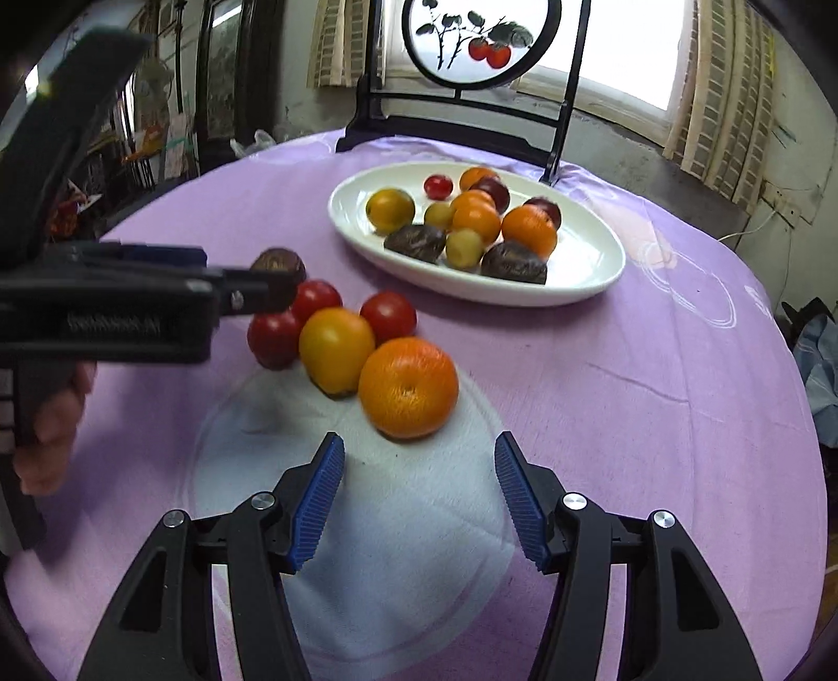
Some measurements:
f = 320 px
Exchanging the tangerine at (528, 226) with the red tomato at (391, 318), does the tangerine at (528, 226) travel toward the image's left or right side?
left
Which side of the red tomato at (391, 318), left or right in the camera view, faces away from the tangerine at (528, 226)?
left
